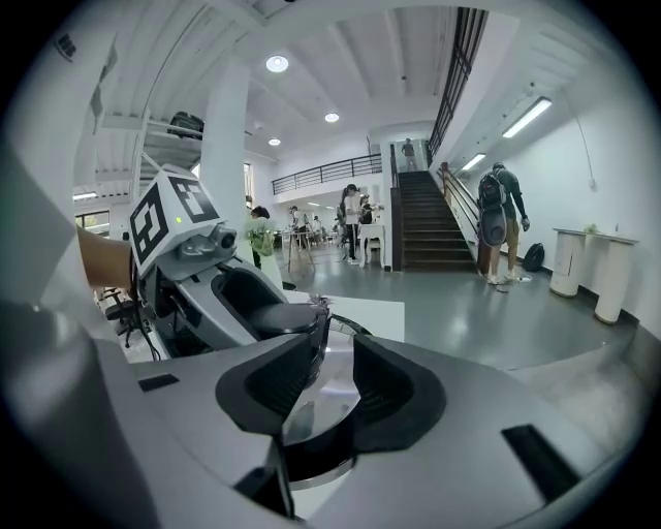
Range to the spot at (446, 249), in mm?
2353 millimeters.
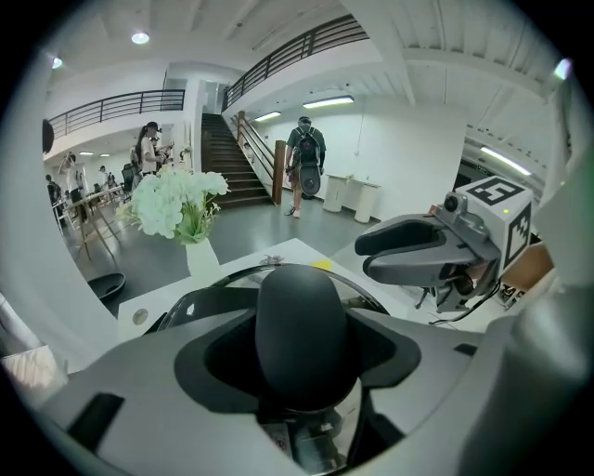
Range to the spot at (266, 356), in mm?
69 millimeters.
